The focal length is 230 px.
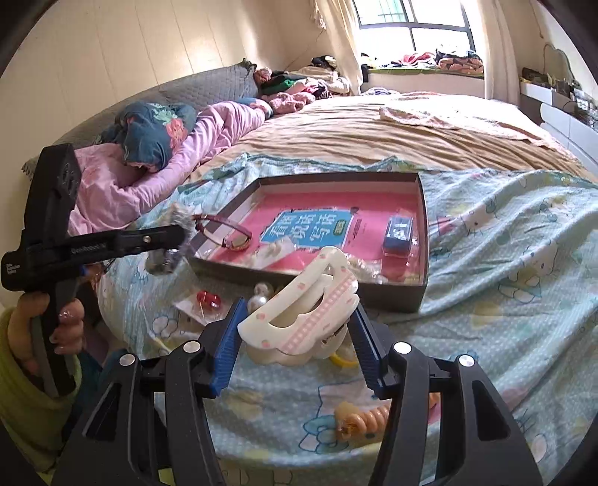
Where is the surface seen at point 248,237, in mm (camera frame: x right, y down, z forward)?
(-70, -12, 329)

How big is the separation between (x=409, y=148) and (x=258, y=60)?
8.266 ft

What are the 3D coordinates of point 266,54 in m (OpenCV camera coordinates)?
(-0.371, -2.322, 2.031)

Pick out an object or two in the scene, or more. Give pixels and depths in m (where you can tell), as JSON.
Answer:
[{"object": "box", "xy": [373, 297], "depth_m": 0.189}, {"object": "orange coil hair tie", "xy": [366, 417]}, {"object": "packet", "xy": [207, 299], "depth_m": 0.240}, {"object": "pink quilt", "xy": [163, 181], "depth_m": 0.634}, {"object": "yellow ring", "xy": [342, 360]}]

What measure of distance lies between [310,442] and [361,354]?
10.6 cm

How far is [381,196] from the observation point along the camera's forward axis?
342 millimetres

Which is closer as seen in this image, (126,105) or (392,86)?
(126,105)

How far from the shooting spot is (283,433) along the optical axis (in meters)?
0.132

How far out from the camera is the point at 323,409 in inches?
5.60

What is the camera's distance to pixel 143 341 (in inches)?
9.65

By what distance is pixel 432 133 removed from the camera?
1.711 feet

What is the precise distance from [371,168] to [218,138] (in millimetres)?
813

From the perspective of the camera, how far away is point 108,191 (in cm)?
44.8

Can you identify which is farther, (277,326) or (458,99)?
(458,99)

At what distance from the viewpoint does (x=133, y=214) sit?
53.2 centimetres

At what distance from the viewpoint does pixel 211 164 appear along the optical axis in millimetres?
849

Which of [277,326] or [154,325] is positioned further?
[154,325]

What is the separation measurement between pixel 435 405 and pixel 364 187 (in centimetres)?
32.8
